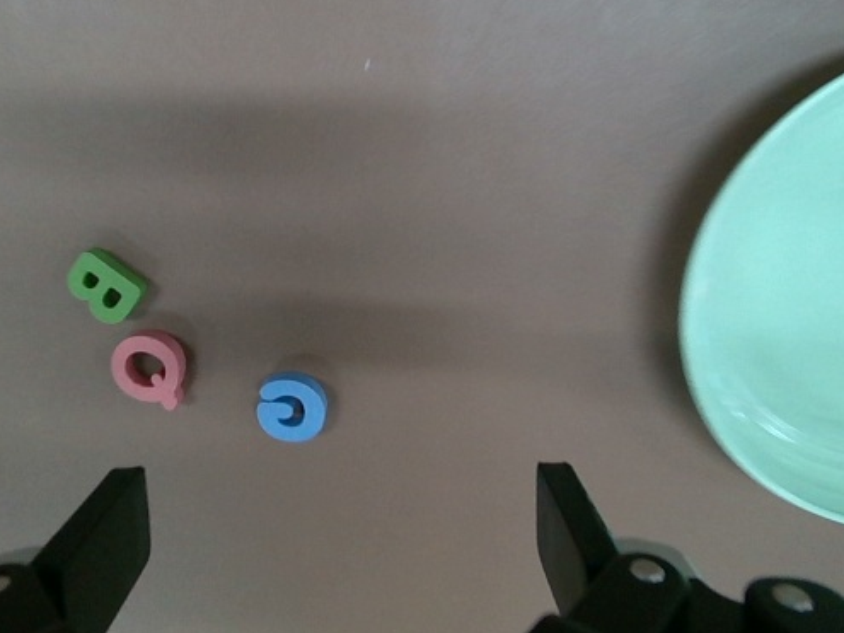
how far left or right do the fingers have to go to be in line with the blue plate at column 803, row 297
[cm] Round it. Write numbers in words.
eighteen centimetres right
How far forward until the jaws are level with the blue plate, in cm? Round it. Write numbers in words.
eleven centimetres
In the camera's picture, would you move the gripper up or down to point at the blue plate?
up
